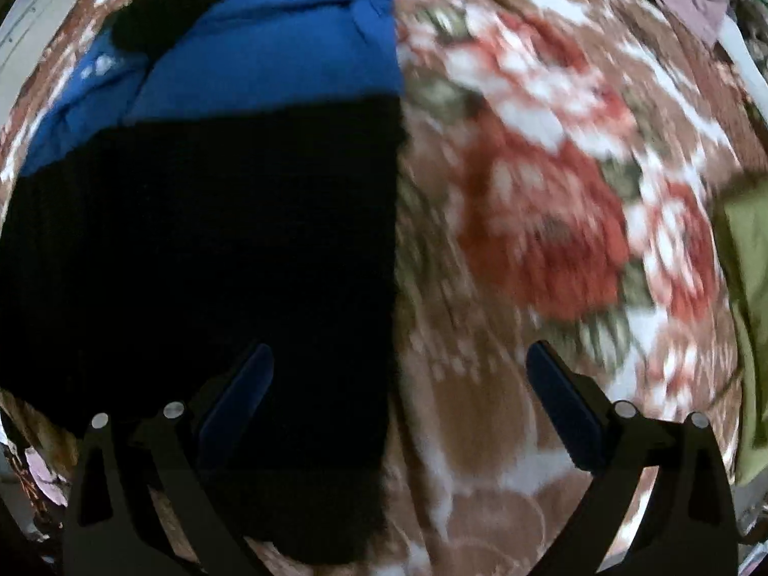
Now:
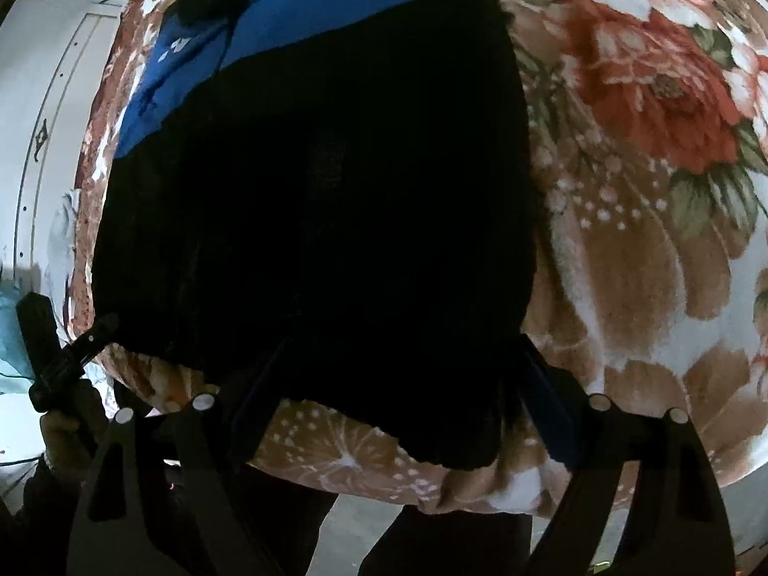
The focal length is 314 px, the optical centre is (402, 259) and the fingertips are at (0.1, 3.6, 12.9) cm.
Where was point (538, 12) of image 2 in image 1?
[441, 133]
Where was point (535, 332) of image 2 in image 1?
[394, 461]
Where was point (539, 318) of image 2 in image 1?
[396, 451]
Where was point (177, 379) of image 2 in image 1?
[62, 442]
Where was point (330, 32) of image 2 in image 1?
[234, 117]
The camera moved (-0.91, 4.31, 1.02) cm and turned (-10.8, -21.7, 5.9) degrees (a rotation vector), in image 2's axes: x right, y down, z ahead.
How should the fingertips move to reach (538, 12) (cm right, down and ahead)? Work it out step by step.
In image 1: (441, 133)
Lens distortion: too large to triangulate
Depth: about 14.8 cm
Right of the camera: about 9.3 cm
Down from the camera: about -16.8 cm
Offset = (right, down, depth) - fingertips = (9.3, -16.8, 14.8) - (0.1, 3.6, 12.9) = (9.2, -20.4, 1.9) cm
Between the fingers? no
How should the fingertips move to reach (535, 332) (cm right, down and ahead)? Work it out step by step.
In image 1: (394, 461)
Lens distortion: too large to triangulate
Depth: about 13.6 cm
Right of the camera: about 6.3 cm
Down from the camera: about 3.5 cm
Offset = (right, down, depth) - fingertips = (6.3, 3.5, 13.6) - (0.1, 3.6, 12.9) = (6.2, -0.1, 0.7) cm
Between the fingers? no
